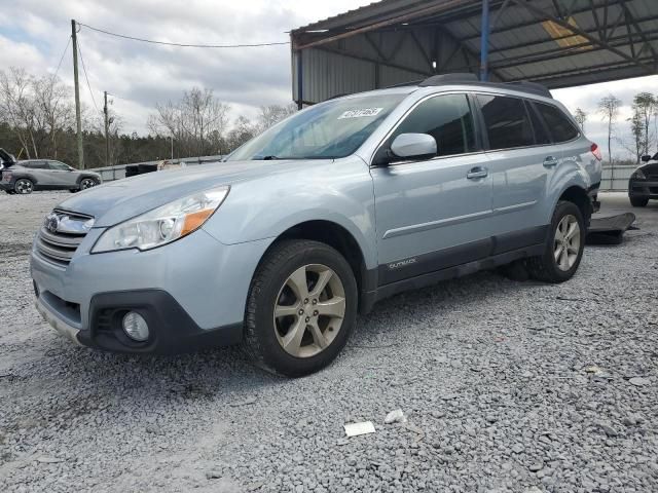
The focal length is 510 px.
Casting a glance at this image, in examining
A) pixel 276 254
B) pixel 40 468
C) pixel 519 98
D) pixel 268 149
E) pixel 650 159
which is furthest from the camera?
pixel 650 159

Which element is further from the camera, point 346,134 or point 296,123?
point 296,123

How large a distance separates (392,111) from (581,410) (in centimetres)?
206

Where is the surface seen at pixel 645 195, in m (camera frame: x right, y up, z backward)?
(7.16, 1.15, -11.59)

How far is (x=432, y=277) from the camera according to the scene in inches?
135

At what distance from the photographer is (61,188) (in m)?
21.2

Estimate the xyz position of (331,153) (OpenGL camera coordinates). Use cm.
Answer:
(2, 58, -318)

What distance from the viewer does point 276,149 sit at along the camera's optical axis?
368cm

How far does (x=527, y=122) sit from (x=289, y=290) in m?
2.84

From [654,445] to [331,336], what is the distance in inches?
61.7

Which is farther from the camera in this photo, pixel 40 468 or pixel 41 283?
pixel 41 283

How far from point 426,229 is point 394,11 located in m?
11.4

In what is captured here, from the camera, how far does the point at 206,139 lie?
5419cm

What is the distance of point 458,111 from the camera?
3777mm

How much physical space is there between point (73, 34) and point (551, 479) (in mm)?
29192

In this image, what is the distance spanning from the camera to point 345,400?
100 inches

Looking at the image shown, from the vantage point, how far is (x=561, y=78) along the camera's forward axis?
64.4 ft

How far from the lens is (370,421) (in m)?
2.34

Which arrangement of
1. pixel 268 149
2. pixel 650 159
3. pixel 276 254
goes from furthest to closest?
1. pixel 650 159
2. pixel 268 149
3. pixel 276 254

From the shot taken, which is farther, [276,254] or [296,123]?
[296,123]

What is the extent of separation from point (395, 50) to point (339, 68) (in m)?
2.91

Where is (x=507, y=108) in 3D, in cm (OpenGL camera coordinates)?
(148, 114, -424)

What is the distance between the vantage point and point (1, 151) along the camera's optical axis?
968 cm
